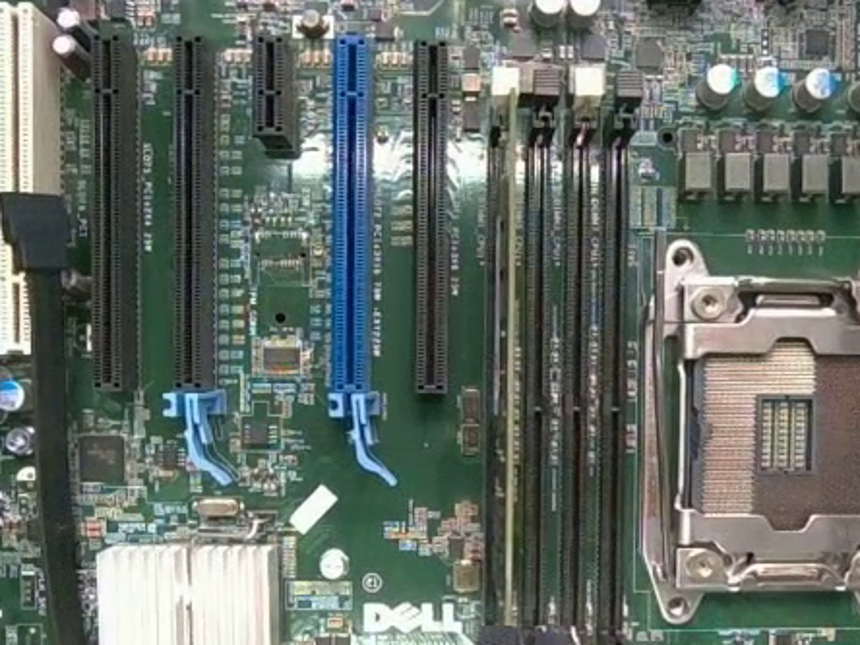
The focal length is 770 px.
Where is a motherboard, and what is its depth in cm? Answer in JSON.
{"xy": [423, 508], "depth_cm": 20.4}
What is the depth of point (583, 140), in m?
0.197
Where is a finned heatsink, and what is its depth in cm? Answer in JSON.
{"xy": [186, 626], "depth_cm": 19.4}
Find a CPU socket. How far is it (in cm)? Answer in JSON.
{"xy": [789, 425], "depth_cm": 20.5}
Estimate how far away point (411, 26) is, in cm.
20.1
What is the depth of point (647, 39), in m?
0.202
